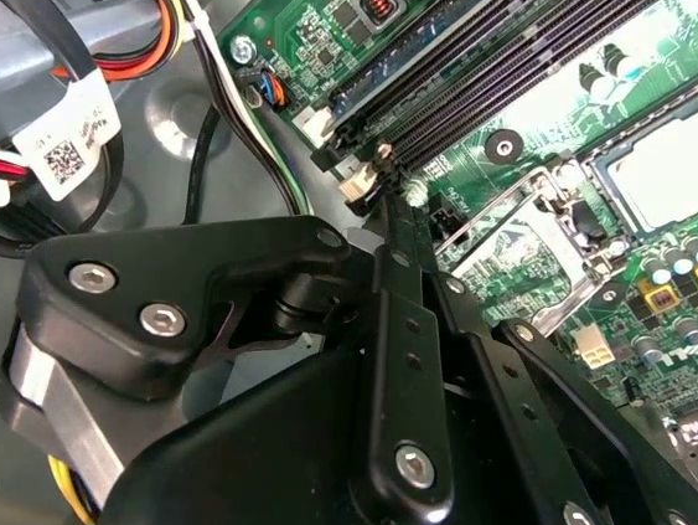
The distance from the camera to the bare-metal block located at column 39, row 390 comes out to 3.0 inches.
From the viewpoint of this photo, the surface at column 169, row 363 is 2.7 inches away.
The surface at column 150, row 30 has a depth from the camera of 4.8 inches.
Of the surface at column 590, row 346 and the surface at column 427, row 98, the more distant from the viewpoint is the surface at column 590, row 346.
Behind the surface at column 60, row 334, at a greater camera distance, sits the surface at column 123, row 73, by 2.1 inches.
The estimated depth of the surface at column 148, row 432 from the camera is 2.7 inches.
